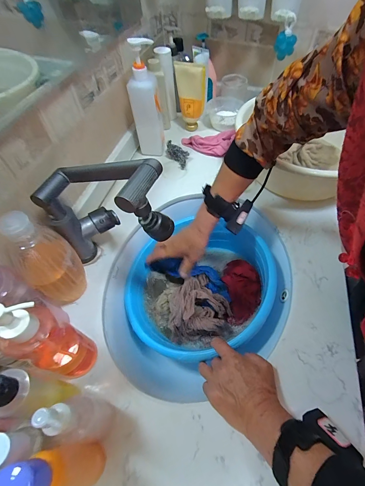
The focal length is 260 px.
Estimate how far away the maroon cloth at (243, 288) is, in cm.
57.5
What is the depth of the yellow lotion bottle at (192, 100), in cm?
71.2
